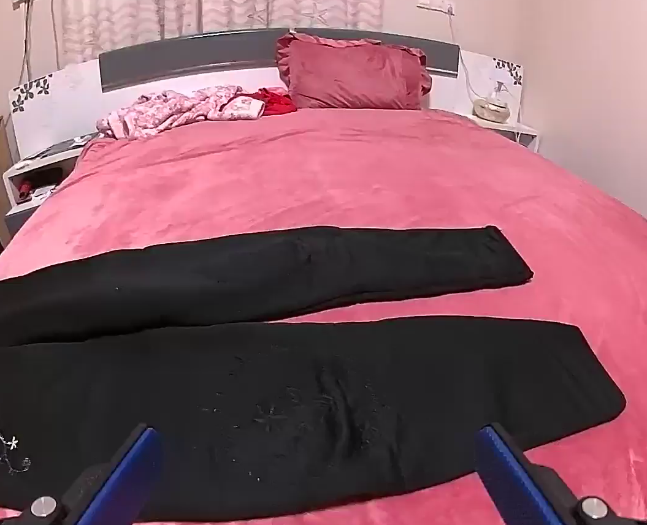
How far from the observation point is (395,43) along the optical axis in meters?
1.757

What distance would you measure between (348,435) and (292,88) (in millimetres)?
1689

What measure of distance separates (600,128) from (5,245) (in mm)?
3287

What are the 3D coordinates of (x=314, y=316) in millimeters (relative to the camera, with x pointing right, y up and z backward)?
(-9, -59, -412)

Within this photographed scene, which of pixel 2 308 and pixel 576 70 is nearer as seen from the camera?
pixel 2 308

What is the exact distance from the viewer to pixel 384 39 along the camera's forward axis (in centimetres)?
173.8

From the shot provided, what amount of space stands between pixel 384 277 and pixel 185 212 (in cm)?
39.1

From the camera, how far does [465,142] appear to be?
3.998 feet

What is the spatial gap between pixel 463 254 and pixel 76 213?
75.0cm

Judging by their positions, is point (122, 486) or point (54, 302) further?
point (54, 302)

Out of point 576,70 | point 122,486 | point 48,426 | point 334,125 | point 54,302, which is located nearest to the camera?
point 122,486

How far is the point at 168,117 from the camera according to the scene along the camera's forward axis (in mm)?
1354

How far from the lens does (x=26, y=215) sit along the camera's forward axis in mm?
1344

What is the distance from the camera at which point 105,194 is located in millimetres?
763

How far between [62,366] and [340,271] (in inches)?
13.13

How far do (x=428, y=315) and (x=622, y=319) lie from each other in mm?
336

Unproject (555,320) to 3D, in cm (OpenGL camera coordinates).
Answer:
(30.8, -6.5, -42.8)

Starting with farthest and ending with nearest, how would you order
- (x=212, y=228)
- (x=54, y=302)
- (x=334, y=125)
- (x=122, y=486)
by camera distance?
(x=334, y=125), (x=212, y=228), (x=54, y=302), (x=122, y=486)

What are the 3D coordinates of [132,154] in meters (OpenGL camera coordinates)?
(-0.595, 0.365, -1.057)

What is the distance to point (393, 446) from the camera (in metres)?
0.284

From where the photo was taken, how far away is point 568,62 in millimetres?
1602

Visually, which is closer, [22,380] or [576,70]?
[22,380]

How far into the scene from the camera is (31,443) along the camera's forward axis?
0.243 metres
